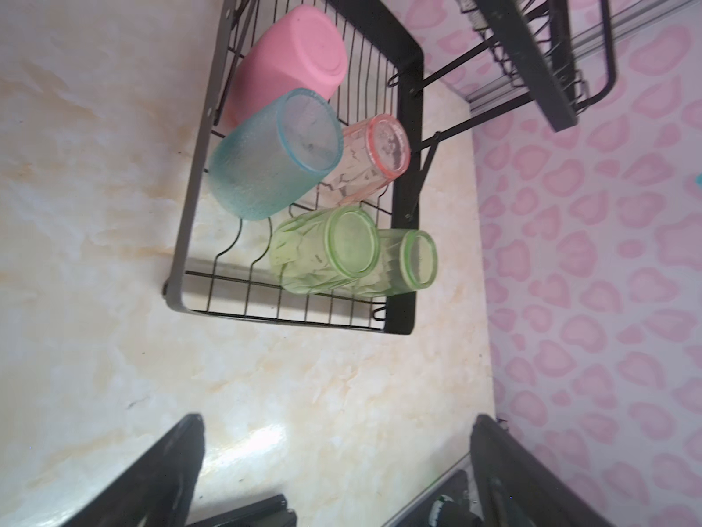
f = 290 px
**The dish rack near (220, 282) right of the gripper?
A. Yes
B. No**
B. No

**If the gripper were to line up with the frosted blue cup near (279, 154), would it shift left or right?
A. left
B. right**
A. left

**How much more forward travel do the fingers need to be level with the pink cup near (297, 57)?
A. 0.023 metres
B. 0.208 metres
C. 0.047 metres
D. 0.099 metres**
B. 0.208 metres

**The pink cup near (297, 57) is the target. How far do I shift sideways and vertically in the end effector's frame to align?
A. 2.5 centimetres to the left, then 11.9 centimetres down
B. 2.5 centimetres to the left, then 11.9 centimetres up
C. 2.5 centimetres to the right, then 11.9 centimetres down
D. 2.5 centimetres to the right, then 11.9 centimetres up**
B. 2.5 centimetres to the left, then 11.9 centimetres up

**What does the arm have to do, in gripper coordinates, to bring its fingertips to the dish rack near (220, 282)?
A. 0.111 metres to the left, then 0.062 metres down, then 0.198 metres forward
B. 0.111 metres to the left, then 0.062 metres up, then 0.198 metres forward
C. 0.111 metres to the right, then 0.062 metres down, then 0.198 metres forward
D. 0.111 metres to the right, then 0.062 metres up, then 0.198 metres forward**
A. 0.111 metres to the left, then 0.062 metres down, then 0.198 metres forward

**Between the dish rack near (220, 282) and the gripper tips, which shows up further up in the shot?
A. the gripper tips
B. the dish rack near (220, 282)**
B. the dish rack near (220, 282)

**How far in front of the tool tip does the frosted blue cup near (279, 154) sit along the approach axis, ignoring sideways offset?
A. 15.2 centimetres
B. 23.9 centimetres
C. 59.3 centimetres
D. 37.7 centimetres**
A. 15.2 centimetres

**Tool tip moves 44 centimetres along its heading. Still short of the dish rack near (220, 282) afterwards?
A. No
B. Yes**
A. No

